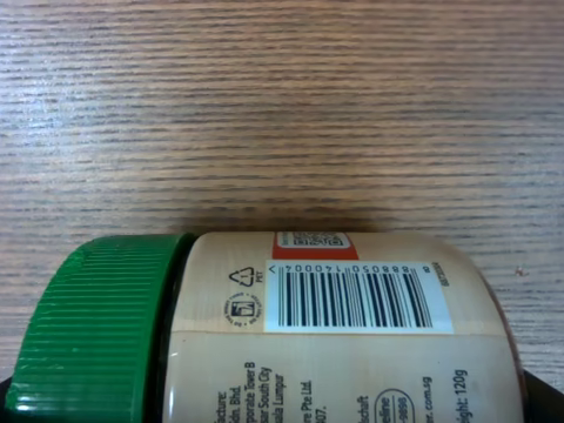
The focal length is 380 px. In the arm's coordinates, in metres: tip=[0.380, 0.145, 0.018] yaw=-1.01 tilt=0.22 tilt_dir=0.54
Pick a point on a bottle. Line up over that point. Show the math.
Bottle: pixel (294, 335)
Going straight down, the gripper lands at: (277, 302)
Offset right in the image ≈ 0.003 m
Offset up in the image ≈ 0.023 m (as if seen from straight overhead; perspective puts the point's pixel below the landing spot)
Image right, in the arm's axes = (cos(yaw), sin(yaw)) = (cos(-1.01), sin(-1.01)) = (0.532, -0.847)
Image up, in the arm's axes = (-sin(yaw), cos(yaw)) = (0.847, 0.532)
Move = offset right * image right + offset up * image up = 0.003 * (0.532, -0.847) + 0.023 * (0.847, 0.532) = (0.021, 0.010) m
Target = tip + move = (0.380, 0.145) + (0.021, 0.010) = (0.401, 0.155) m
Length of the move = sqrt(0.021^2 + 0.010^2) = 0.023 m
Lined up before moving (within 0.02 m)? 0.023 >= 0.02, so no
